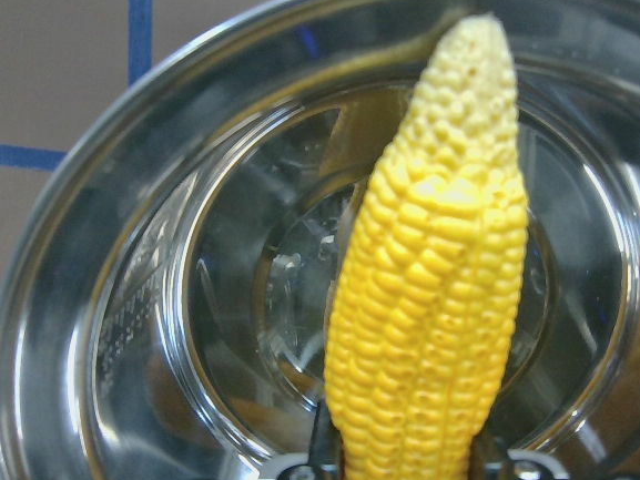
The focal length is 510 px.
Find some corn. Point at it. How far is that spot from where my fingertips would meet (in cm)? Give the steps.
Where the fingertips would meet: pixel (397, 429), depth ~ 16.0 cm
Corn: pixel (427, 296), depth ~ 10.6 cm
Forward = object depth - fingertip depth = 10.6 - 16.0 = -5.4 cm
Right of the fingertips ~ 0.2 cm
Down from the fingertips ~ -4.7 cm
Total distance = sqrt(forward**2 + right**2 + down**2) = sqrt((-5.4)**2 + 0.2**2 + (-4.7)**2) = 7.2 cm
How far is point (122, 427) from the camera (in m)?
0.17
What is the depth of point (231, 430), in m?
0.22
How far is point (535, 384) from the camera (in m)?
0.23
